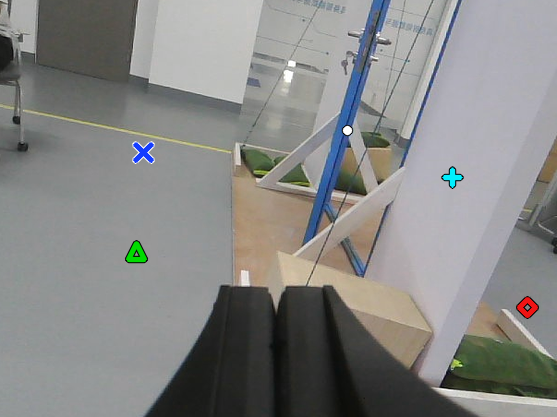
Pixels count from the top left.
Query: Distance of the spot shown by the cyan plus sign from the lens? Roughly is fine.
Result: 1.4 meters
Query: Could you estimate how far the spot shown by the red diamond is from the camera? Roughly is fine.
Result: 2.4 meters
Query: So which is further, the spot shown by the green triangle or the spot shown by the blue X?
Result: the spot shown by the blue X
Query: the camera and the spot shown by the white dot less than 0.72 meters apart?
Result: no
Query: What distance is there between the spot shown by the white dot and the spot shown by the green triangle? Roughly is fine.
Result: 1.0 meters
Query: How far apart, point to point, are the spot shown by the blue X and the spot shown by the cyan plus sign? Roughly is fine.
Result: 2.2 meters
